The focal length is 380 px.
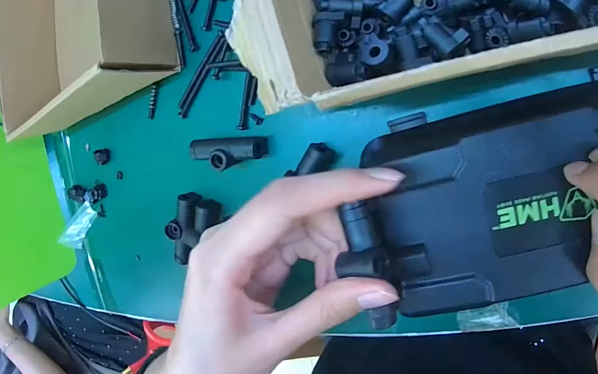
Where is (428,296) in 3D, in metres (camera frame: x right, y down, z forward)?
(0.063, 0.053, 0.169)

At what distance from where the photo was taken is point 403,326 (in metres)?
0.214

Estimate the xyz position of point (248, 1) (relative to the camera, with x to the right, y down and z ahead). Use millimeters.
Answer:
(-23, -83, 151)

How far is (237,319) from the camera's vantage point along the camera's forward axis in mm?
148

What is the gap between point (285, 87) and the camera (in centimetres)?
15.4

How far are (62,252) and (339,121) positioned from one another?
316 millimetres

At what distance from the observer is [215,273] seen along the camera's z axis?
143mm

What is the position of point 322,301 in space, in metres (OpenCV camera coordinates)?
(0.009, 0.047, 0.147)

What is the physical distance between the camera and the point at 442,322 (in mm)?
204

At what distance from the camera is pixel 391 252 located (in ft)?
0.571

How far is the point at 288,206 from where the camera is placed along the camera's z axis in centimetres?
13.9

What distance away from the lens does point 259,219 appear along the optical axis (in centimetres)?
14.0

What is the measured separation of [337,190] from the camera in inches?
5.42
